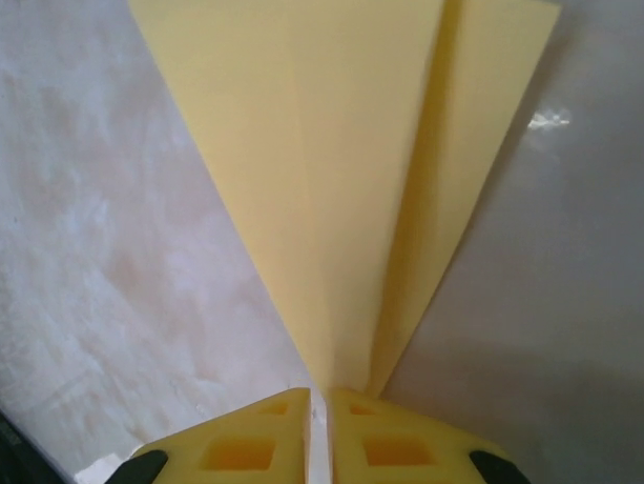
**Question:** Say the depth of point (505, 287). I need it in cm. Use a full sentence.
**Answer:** The estimated depth of point (505, 287) from the camera is 6.9 cm.

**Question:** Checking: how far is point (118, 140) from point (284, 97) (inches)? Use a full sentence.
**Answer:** A straight line from point (118, 140) to point (284, 97) would be 2.9 in long.

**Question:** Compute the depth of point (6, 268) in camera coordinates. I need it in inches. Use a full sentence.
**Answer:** The range from the camera to point (6, 268) is 9.4 in.

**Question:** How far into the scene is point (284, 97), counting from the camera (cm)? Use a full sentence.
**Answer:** From the lens, point (284, 97) is about 8.7 cm away.

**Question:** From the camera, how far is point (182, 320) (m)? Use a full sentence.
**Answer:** The estimated depth of point (182, 320) from the camera is 0.133 m.

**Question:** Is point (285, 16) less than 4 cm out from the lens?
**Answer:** No.

